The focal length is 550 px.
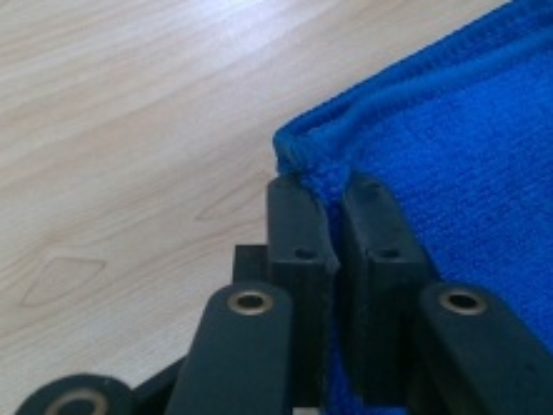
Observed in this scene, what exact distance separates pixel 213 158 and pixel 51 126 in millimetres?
73

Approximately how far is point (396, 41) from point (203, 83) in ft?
0.341

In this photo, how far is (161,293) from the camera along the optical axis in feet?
0.635

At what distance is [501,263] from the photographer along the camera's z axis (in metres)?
0.114

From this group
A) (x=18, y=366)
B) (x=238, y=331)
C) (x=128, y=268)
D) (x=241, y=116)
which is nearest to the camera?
(x=238, y=331)

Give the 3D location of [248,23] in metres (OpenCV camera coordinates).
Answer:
(-0.014, -0.096, 0.279)

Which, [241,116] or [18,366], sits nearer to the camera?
[18,366]

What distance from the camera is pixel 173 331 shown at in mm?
187

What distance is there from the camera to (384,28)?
11.23 inches

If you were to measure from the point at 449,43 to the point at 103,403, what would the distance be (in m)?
0.106

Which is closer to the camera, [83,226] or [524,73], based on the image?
[524,73]

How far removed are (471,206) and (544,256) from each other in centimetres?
2.4

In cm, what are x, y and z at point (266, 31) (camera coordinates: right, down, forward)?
(-0.5, -9.1, 27.7)

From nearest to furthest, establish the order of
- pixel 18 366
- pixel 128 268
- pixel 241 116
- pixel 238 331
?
pixel 238 331 → pixel 18 366 → pixel 128 268 → pixel 241 116

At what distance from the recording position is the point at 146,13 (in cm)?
27.8

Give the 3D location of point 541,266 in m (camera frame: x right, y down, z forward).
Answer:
(0.057, 0.013, 0.119)

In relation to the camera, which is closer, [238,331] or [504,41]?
[238,331]

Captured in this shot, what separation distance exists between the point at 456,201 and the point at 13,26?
24.7 cm

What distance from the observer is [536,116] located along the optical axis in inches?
4.72

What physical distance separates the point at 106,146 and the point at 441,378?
195 mm

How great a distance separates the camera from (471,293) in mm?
70

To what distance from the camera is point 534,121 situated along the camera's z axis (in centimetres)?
11.9

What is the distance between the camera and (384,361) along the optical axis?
0.078 meters
